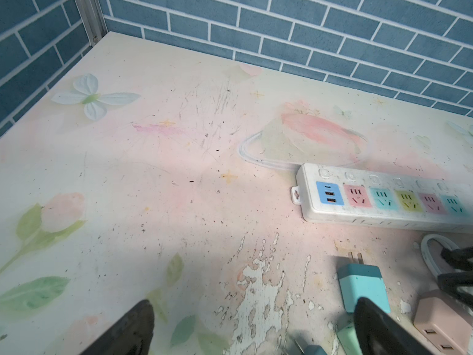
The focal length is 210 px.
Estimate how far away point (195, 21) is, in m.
0.457
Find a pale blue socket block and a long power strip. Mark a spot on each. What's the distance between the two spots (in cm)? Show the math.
Pale blue socket block: at (360, 277), depth ≈ 22.7 cm
Long power strip: at (338, 195), depth ≈ 27.9 cm
Gap across the image ≈ 8.3 cm
Depth gap = 27.9 − 22.7 = 5.2 cm
Distance = √(gap across the image² + depth gap²) = √(8.3² + 5.2²) = 9.8 cm
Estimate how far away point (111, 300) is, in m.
0.193
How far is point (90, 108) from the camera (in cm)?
32.3
